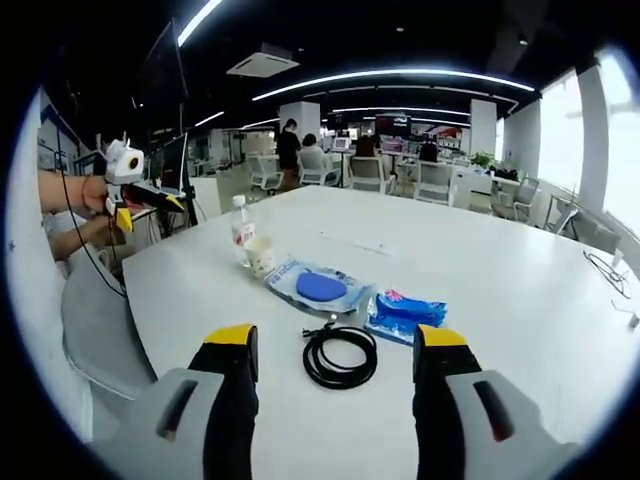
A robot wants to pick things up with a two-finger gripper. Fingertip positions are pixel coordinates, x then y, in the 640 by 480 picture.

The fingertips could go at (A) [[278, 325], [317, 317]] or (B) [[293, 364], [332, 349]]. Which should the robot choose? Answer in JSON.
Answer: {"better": "B", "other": "misses"}

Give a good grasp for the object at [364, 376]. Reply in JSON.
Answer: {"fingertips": [[348, 352], [364, 325]]}

